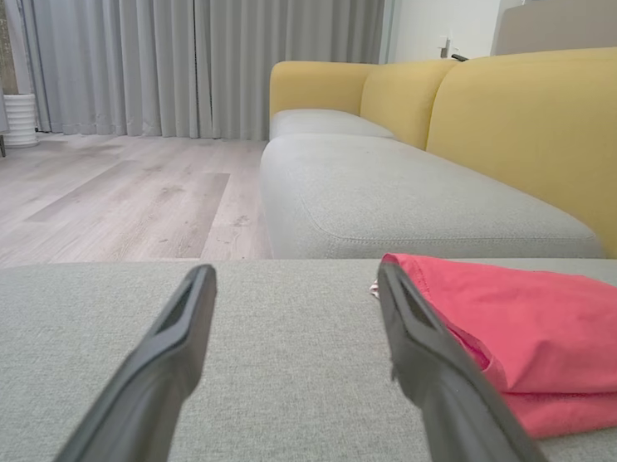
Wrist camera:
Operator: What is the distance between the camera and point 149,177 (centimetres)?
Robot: Looking through the camera, point 149,177 is about 218.2 centimetres away.
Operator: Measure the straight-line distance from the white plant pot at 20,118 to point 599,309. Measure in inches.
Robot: The white plant pot at 20,118 and point 599,309 sit about 131.3 inches from each other.
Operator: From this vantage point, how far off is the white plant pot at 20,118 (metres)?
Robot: Seen from the camera, the white plant pot at 20,118 lies at a depth of 2.676 metres.
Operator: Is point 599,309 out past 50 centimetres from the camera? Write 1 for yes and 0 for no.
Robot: 0
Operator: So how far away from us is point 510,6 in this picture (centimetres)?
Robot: The camera is separated from point 510,6 by 172.7 centimetres.
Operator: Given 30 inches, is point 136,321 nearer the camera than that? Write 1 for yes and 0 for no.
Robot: 1
